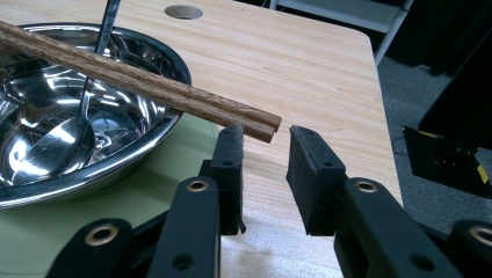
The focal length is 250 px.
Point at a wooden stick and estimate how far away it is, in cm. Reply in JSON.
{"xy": [226, 112], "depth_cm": 10.2}
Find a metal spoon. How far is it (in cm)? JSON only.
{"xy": [58, 154], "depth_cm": 13.5}
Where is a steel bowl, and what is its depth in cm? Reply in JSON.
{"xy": [132, 121], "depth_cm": 16.5}
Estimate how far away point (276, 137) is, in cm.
19.2
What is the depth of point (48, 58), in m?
0.137
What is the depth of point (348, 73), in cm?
27.7
